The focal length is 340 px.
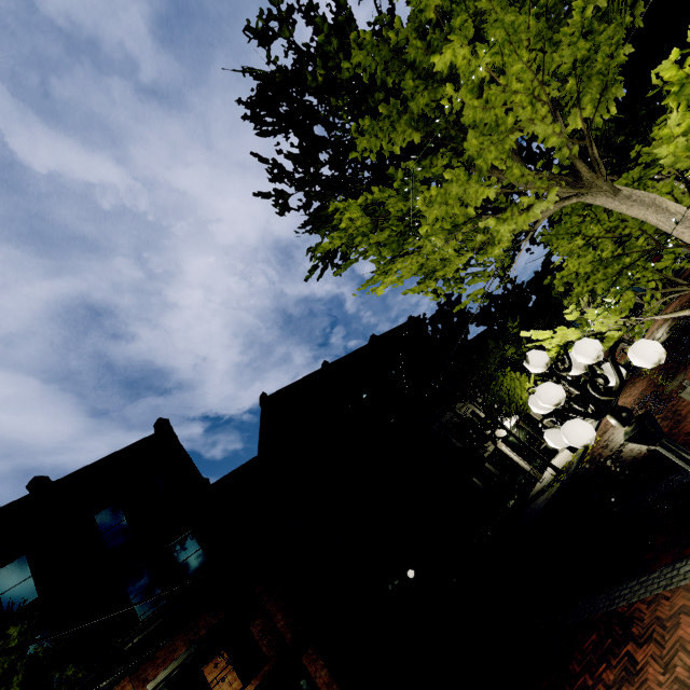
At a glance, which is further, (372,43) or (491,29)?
(372,43)

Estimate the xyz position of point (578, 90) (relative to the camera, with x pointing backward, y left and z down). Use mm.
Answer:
(-3629, -2455, -2682)

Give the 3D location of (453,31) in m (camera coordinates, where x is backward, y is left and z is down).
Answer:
(-3.87, -1.22, -3.51)

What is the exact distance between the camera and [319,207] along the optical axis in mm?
6805

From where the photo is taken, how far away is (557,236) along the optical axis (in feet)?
18.2

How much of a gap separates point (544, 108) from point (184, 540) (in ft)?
58.7

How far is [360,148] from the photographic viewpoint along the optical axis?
4.52 m

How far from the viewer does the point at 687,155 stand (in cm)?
280

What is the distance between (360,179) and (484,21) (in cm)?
282

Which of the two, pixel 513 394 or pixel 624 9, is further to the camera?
pixel 513 394

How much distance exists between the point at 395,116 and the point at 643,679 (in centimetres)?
866

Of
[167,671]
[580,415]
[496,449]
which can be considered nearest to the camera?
[580,415]

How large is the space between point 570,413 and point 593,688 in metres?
6.11

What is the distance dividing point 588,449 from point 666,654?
14.3 meters

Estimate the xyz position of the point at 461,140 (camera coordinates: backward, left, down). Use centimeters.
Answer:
(-442, -150, -262)

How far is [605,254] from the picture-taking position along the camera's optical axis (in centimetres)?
482

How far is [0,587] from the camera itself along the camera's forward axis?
40.9ft

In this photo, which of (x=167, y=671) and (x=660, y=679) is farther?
(x=167, y=671)

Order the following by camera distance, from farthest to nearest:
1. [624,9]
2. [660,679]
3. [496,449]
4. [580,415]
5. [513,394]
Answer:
[496,449], [513,394], [660,679], [624,9], [580,415]

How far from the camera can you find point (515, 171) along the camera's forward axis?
12.7ft

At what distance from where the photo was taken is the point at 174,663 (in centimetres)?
1170

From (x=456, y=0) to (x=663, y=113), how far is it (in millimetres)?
11536

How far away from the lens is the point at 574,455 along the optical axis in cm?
1781
